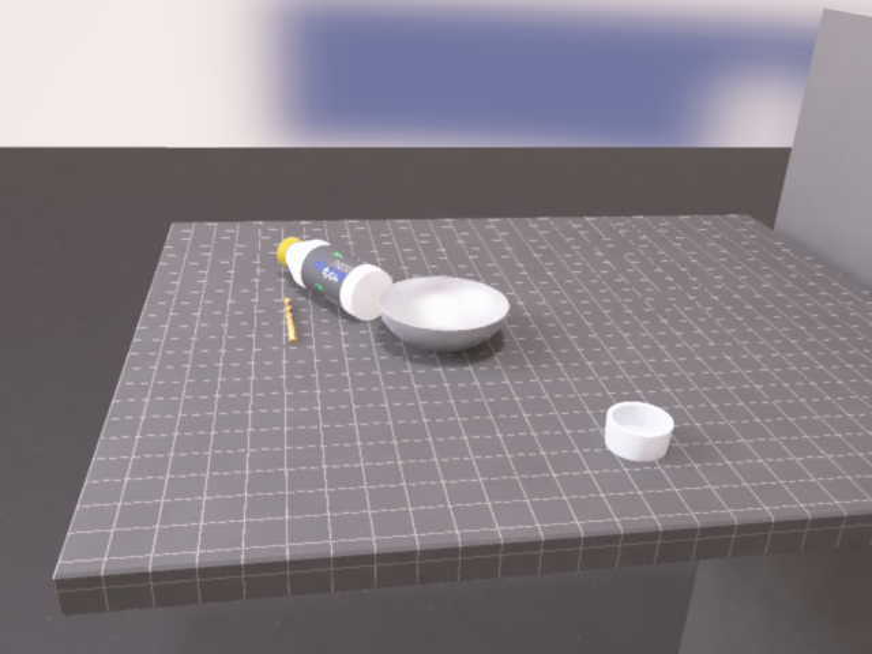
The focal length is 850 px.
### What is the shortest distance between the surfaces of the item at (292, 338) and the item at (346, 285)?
Roughly 2 cm.

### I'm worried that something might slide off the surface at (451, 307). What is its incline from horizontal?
Roughly 41 degrees.

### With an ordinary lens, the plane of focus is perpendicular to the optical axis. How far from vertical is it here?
Roughly 26 degrees.

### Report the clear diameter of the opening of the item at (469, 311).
Roughly 11 cm.

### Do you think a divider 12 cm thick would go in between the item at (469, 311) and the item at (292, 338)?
No.

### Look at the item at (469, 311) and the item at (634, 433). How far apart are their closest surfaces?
Roughly 13 cm.

